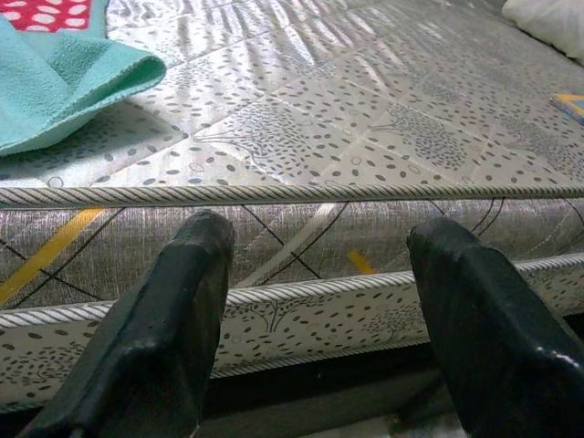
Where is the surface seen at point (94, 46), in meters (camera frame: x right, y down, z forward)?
(-0.155, -0.130, 0.282)

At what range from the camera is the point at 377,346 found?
41.6 cm

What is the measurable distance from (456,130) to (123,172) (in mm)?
330

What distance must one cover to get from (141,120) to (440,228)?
267mm

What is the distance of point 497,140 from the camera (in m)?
0.40

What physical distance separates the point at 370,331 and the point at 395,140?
196 mm

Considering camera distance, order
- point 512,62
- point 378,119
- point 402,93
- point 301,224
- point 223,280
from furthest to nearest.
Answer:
1. point 512,62
2. point 402,93
3. point 378,119
4. point 301,224
5. point 223,280

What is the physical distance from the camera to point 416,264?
10.1 cm

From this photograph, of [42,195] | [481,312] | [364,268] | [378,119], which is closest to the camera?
[481,312]

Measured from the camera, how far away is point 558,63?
723 mm

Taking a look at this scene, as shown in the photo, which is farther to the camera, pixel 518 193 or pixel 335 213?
pixel 518 193

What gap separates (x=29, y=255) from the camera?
0.21 metres

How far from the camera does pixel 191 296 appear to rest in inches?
2.54

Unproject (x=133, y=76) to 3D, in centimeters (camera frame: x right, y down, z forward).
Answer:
(-10.9, -9.4, 24.8)

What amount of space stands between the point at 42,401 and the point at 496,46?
2.920ft

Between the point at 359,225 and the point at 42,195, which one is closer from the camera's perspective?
the point at 42,195

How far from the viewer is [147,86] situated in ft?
0.83

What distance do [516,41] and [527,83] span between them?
300 millimetres

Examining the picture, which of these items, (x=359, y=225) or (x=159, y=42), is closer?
(x=359, y=225)

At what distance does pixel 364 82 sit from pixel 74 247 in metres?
0.35

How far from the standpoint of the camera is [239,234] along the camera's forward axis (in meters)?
0.25

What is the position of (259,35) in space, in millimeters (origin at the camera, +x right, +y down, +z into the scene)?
(-45, -236, 483)

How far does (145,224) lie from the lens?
0.741ft
